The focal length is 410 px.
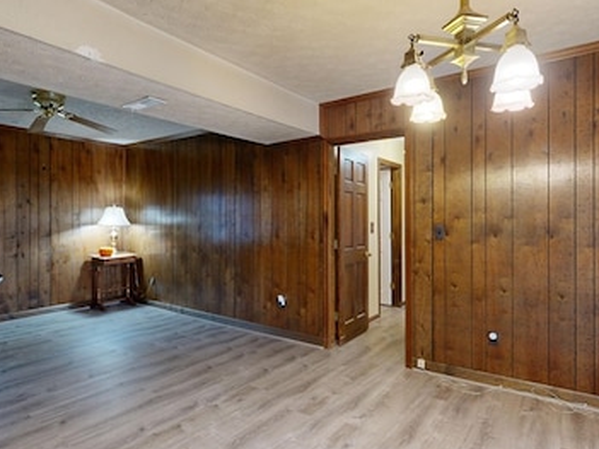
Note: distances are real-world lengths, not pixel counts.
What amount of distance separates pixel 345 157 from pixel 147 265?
3.60 meters

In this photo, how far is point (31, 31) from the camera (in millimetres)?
1907

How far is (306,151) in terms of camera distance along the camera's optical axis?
4.40m

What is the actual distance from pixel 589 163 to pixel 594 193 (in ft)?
0.70

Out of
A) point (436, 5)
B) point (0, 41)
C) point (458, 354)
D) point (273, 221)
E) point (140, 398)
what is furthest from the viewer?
point (273, 221)

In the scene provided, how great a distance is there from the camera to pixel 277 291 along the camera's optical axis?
4.65 m

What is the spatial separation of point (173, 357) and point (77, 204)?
10.9 feet

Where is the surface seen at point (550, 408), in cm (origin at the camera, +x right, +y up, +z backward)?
(173, -130, -287)

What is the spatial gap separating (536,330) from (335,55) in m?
2.49

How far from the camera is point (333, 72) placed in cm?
330

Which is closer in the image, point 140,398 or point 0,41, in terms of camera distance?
point 0,41

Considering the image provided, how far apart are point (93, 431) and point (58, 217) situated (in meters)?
4.11

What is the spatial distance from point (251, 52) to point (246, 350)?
9.10ft

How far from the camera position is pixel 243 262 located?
498 cm

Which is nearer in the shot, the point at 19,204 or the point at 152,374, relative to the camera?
the point at 152,374

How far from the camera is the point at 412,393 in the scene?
10.2ft

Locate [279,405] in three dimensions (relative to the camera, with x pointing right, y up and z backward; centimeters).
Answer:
(-16, -131, -283)

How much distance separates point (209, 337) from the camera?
4539 millimetres

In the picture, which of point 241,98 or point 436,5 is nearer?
point 436,5

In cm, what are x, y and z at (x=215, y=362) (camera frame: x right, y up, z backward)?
(-80, -131, -370)

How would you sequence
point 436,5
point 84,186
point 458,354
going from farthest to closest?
point 84,186 → point 458,354 → point 436,5

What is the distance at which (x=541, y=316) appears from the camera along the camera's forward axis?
10.1ft

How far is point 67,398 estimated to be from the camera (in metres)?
2.83
